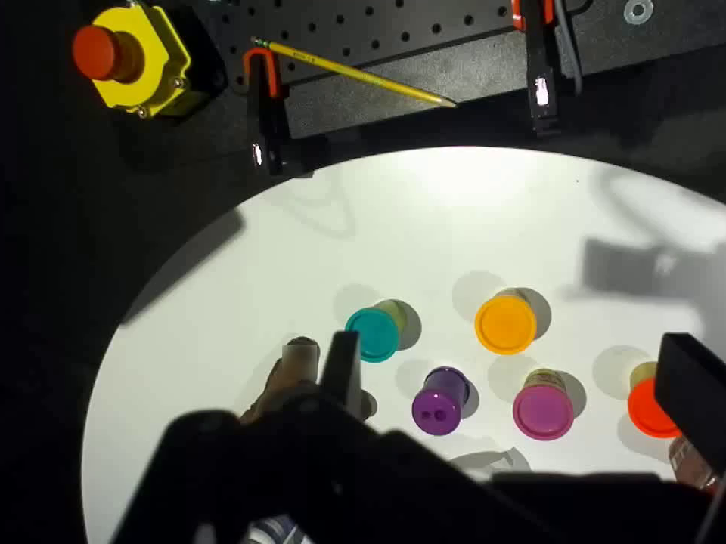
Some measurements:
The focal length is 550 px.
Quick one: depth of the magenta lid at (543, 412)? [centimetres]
47.6 centimetres.

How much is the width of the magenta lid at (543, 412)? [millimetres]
50 millimetres.

